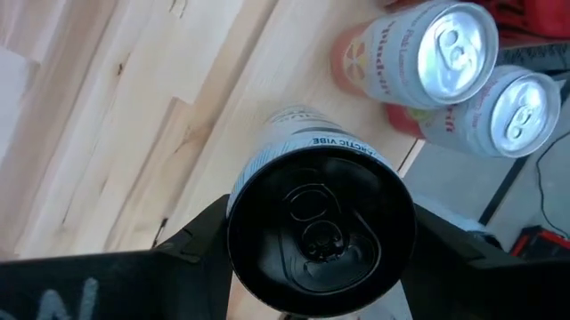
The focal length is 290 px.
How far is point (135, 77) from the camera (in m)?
0.274
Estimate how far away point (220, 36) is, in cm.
28.3
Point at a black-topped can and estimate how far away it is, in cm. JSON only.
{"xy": [321, 223], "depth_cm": 8.6}
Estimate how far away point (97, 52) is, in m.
0.262
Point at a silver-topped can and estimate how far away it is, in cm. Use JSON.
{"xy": [412, 59], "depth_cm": 16.4}
